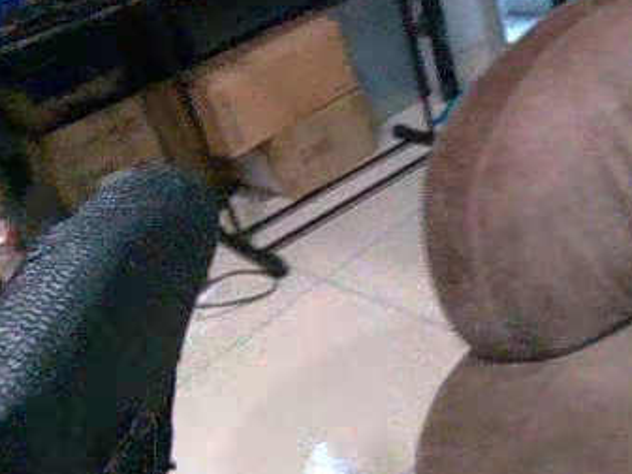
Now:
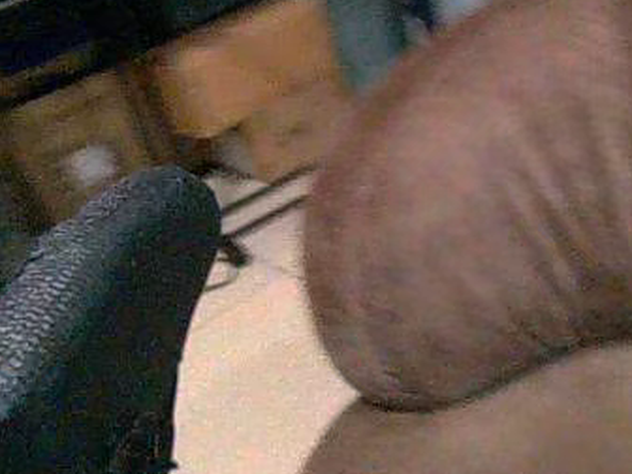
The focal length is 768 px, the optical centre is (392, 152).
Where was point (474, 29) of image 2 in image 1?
[569, 20]
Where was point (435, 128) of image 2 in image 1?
[542, 109]
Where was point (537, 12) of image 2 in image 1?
[626, 3]
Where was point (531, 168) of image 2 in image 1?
[627, 141]
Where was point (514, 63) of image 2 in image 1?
[606, 50]
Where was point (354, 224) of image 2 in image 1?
[477, 195]
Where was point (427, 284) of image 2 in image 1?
[543, 247]
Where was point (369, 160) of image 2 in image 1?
[485, 139]
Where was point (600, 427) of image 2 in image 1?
out of view
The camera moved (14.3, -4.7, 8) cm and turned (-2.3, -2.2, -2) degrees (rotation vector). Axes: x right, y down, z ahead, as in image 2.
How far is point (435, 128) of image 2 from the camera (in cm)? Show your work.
In image 1: (542, 109)
Lens distortion: small
Corrected for the turn = (542, 109) rotated by (2.3, 2.2, 2) degrees = (575, 83)
Parallax in x = 575 - 435 = 140 px
Pixels from centre = 575 - 392 = 183 px
Depth = (focal length * move right - pixels from centre * move ahead) / parallax = (768 * 14.3 - 183 * 8) / 140 = (10982.4 - 1464) / 140 = 9518.4 / 140 = 68.0 cm
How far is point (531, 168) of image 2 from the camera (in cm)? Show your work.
In image 1: (627, 141)
Lens distortion: small
Corrected for the turn = (627, 141) rotated by (2.3, 2.2, 2) degrees = (661, 119)
Parallax in x = 661 - 531 = 130 px
Pixels from centre = 661 - 392 = 269 px
Depth = (focal length * move right - pixels from centre * move ahead) / parallax = (768 * 14.3 - 269 * 8) / 130 = (10982.4 - 2152) / 130 = 8830.4 / 130 = 67.9 cm
